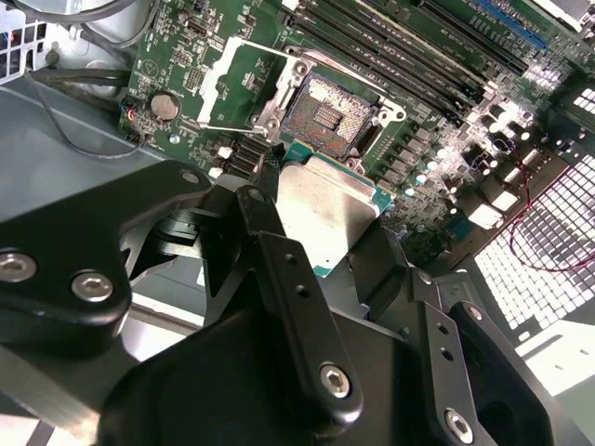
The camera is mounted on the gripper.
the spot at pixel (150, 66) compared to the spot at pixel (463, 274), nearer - The spot at pixel (150, 66).
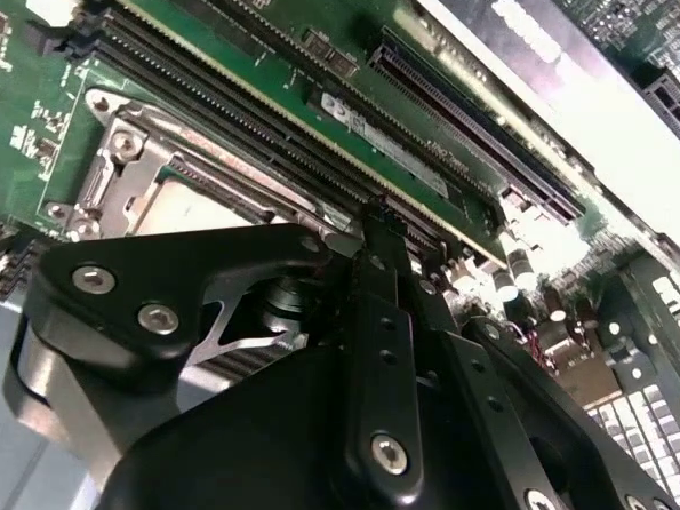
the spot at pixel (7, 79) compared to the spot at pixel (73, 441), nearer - The spot at pixel (73, 441).
